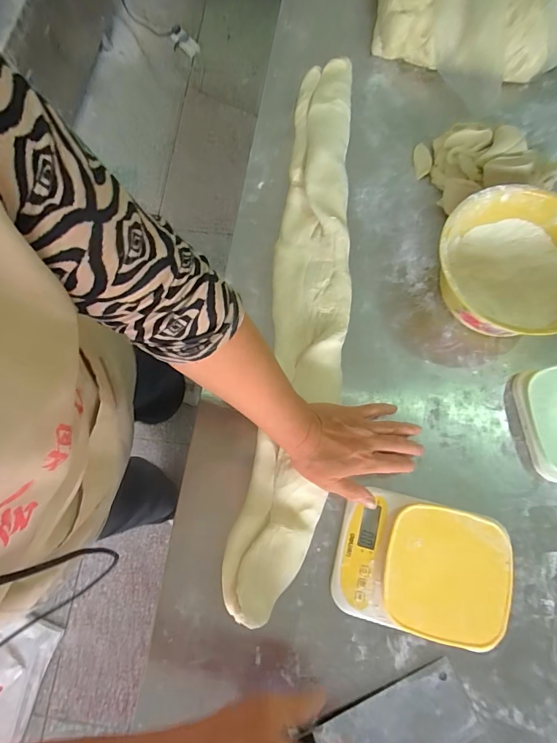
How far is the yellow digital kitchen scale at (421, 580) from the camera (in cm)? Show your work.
Endpoints: (337, 546), (513, 592)
Real size ≈ 22.0 cm
Apparent size = sqrt((513 - 337)^2 + (592 - 546)^2) = 182 px
Focal length ≈ 410 px
Depth = focal length * real size / apparent size = 410 * 22.0 / 182 = 49.6 cm
